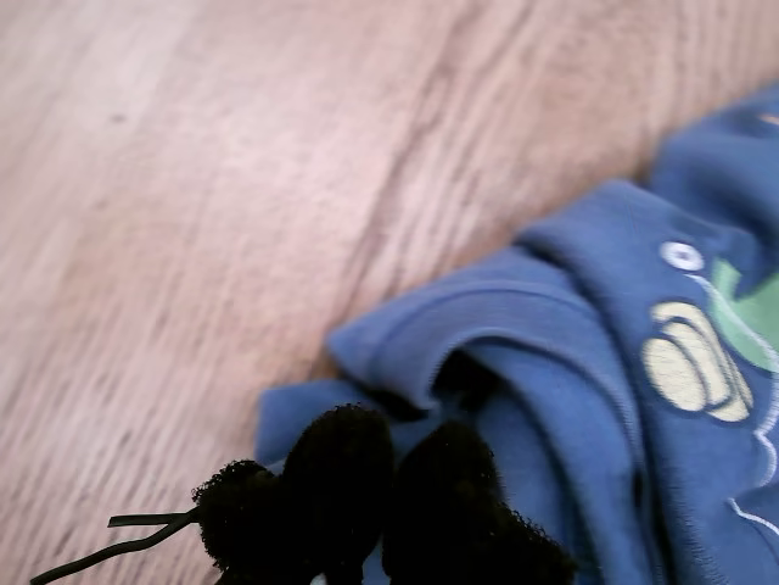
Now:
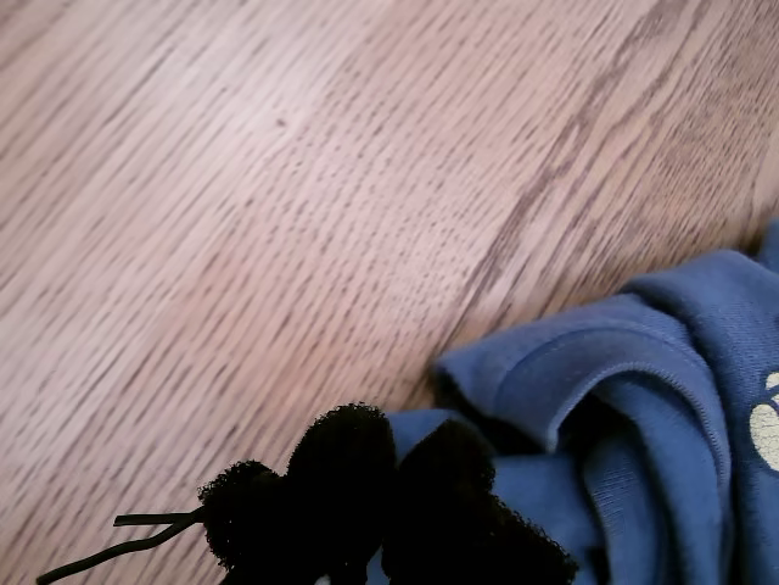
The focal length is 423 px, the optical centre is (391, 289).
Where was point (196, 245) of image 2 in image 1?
[53, 258]
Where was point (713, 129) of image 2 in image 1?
[592, 56]
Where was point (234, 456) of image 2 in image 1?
[132, 461]
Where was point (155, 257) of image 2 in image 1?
[12, 278]
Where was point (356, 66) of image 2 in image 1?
[190, 48]
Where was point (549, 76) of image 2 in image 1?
[407, 27]
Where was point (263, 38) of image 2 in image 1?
[89, 34]
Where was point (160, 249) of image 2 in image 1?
[16, 268]
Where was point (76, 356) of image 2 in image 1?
out of view
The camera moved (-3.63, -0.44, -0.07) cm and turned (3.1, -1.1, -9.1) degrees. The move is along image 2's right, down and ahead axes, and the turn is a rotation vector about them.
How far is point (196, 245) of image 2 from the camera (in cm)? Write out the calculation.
Match in image 1: (53, 258)
Lens distortion: small
Without the rotation = (53, 258) rotated by (-3.1, 1.1, 9.1) degrees = (75, 230)
Parallax in x = 75 - 196 = -121 px
Pixels from centre = 75 - 391 = -316 px
Depth = (focal length * move right - pixels from centre * move ahead) / parallax = (423 * (-3.63) - (-316) * (-0.07)) / (-121) = (-1535.49 - 22.12) / (-121) = -1557.61 / (-121) = 12.9 cm
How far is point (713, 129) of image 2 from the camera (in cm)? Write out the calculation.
Match in image 1: (592, 56)
Lens distortion: small
Without the rotation = (592, 56) rotated by (-3.1, 1.1, 9.1) degrees = (629, 117)
Parallax in x = 629 - 713 = -84 px
Pixels from centre = 629 - 391 = 238 px
Depth = (focal length * move right - pixels from centre * move ahead) / parallax = (423 * (-3.63) - 238 * (-0.07)) / (-84) = (-1535.49 - (-16.66)) / (-84) = -1518.83 / (-84) = 18.1 cm
